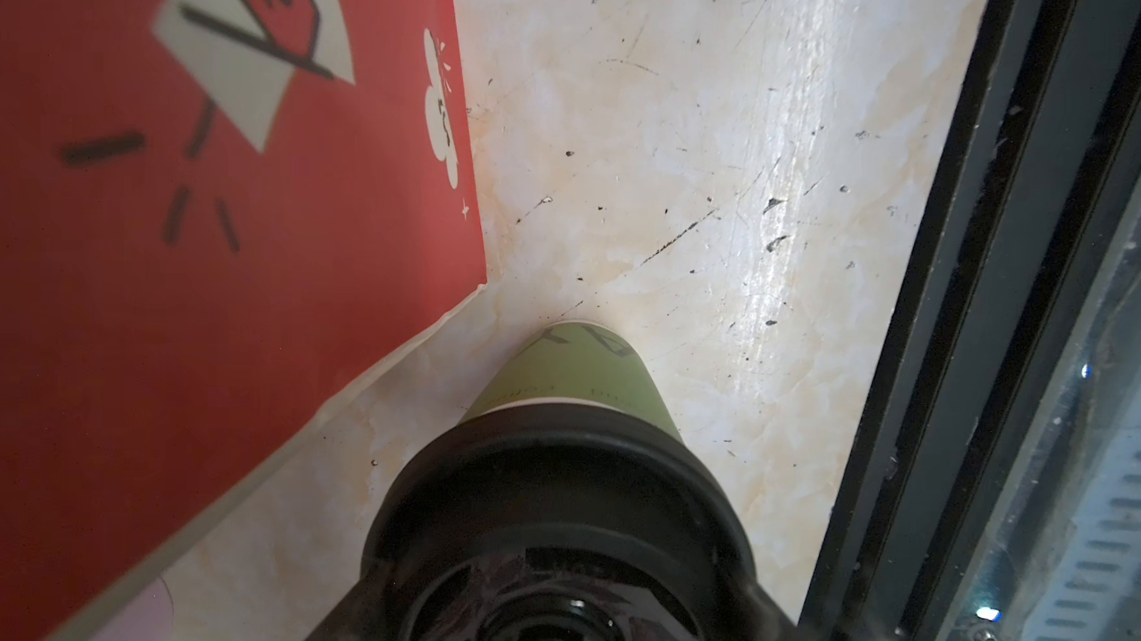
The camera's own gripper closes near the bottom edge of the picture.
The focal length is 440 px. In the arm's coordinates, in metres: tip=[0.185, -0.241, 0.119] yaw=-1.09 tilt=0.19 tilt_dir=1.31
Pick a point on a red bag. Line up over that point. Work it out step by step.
Red bag: pixel (187, 240)
Where the gripper would land: (580, 372)
Gap right in the picture: about -0.034 m
Gap up in the picture: about 0.073 m
Picture right, in the arm's axes = (cos(yaw), sin(yaw)) = (cos(-1.09), sin(-1.09)) = (0.462, -0.887)
Picture up, in the arm's axes = (-sin(yaw), cos(yaw)) = (0.887, 0.462)
Move = gap right * picture right + gap up * picture up = -0.034 * (0.462, -0.887) + 0.073 * (0.887, 0.462) = (0.049, 0.064) m
New position = tip + move = (0.185, -0.241) + (0.049, 0.064) = (0.234, -0.177) m
Distance to move = sqrt(0.049^2 + 0.064^2) = 0.081 m
Already lined up (within 0.02 m)? 0.081 >= 0.02, so no
